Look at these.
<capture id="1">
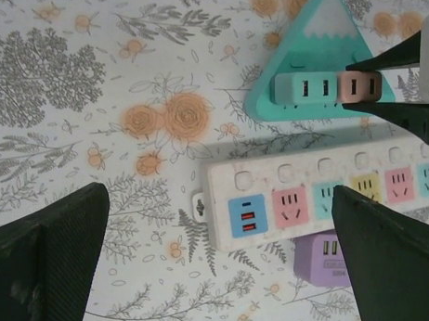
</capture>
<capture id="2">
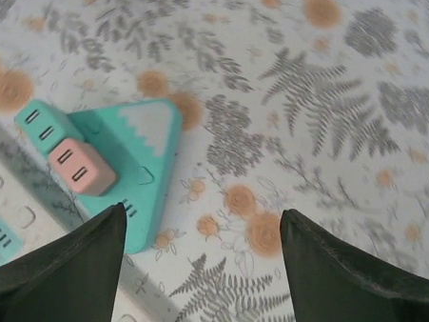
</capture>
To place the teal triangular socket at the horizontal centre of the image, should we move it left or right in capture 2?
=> right
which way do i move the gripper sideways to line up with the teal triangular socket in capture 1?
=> right
